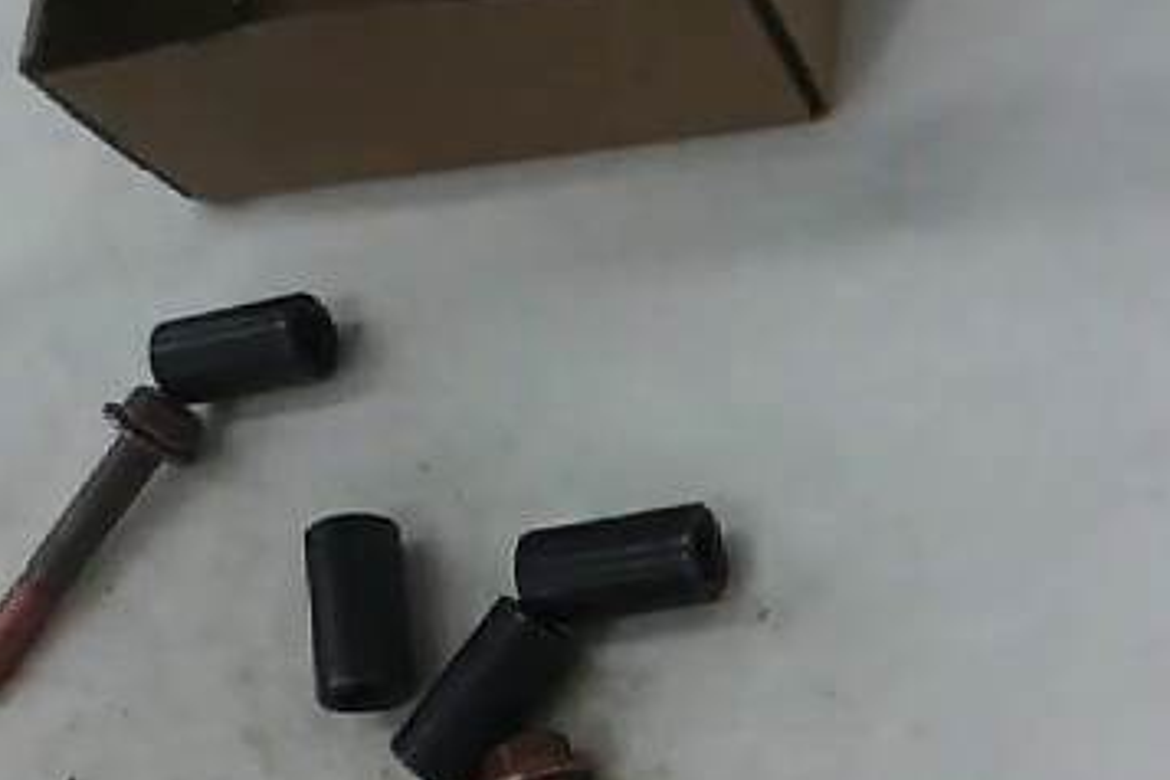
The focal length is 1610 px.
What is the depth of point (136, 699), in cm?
31.3
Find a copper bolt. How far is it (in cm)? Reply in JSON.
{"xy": [158, 434], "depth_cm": 32.0}
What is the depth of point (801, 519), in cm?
27.3
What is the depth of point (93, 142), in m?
0.360
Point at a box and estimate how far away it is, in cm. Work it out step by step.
Pixel: (427, 40)
Endpoints: (27, 40), (837, 40)
Span in the image = 837 - 27 = 810 px
Real span: about 14.5 cm
Distance from the camera = focal length * real span / span in the image = 1610 * 14.5 / 810 = 28.8 cm
